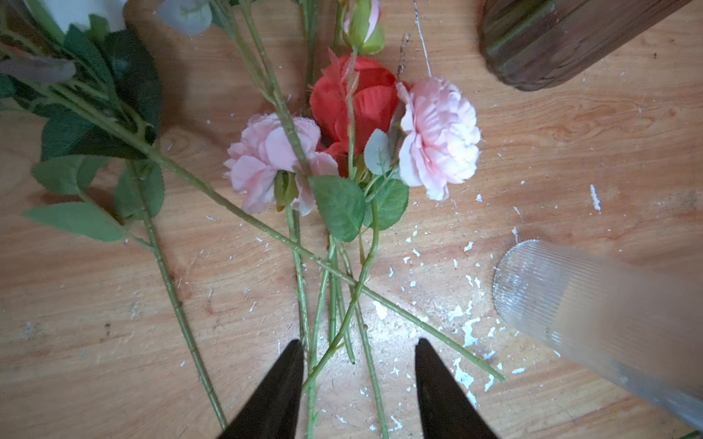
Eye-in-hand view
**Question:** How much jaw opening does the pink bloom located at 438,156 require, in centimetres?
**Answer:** about 4.8 cm

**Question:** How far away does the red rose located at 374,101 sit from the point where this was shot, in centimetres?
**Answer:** about 15.7 cm

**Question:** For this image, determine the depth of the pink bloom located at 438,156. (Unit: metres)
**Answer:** about 0.147 m

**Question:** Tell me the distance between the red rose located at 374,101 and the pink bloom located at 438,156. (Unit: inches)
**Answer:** about 2.0 in

